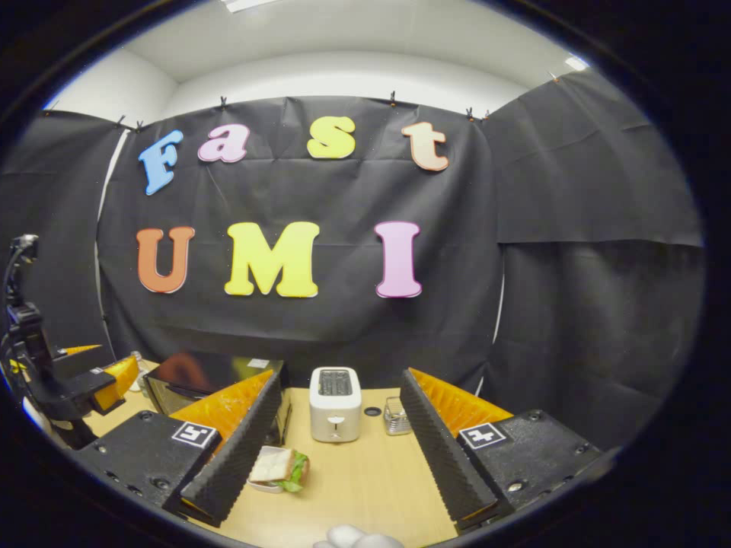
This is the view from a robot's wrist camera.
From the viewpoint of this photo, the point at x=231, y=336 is 32.0 inches away.
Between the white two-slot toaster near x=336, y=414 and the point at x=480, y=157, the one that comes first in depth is the white two-slot toaster near x=336, y=414.
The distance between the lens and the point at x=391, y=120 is 36.0 inches.
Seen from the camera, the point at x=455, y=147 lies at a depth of 36.8 inches.
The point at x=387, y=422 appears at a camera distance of 21.2 inches.
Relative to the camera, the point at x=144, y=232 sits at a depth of 29.0 inches.
